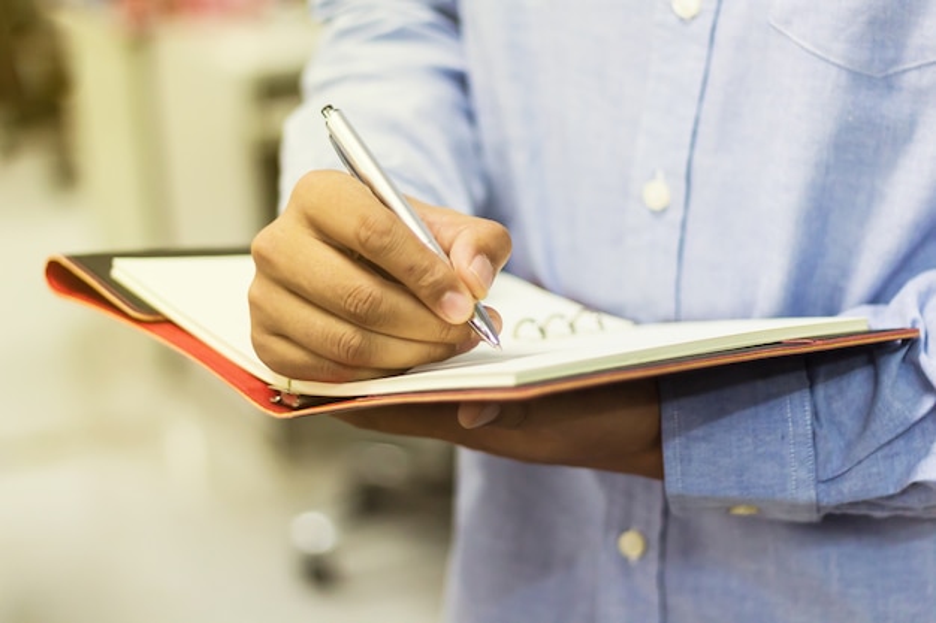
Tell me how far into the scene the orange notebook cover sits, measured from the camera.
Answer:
The camera is 0.708 metres from the orange notebook cover.
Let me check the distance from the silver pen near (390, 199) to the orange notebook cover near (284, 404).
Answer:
It comes to 0.094 metres.
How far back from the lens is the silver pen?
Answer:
Depth: 0.709 metres.
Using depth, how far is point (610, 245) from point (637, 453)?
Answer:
Around 0.137 metres.
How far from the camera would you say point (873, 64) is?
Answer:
Roughly 0.748 metres.
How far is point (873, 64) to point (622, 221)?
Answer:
Best guess: 0.153 metres.
